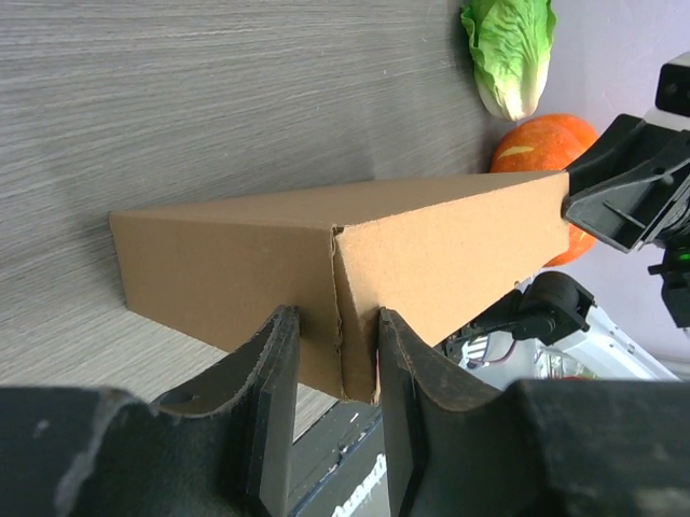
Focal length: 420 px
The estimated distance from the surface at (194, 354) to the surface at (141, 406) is 28 cm.
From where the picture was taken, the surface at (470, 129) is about 60 cm away.
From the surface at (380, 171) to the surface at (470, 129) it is 23 cm.
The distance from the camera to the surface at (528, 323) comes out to 53 cm.
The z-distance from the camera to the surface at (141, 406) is 4 cm.
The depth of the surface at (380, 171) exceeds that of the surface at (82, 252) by 20 cm.
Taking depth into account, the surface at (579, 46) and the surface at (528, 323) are 46 cm apart.
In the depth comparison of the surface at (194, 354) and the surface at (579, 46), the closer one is the surface at (194, 354).
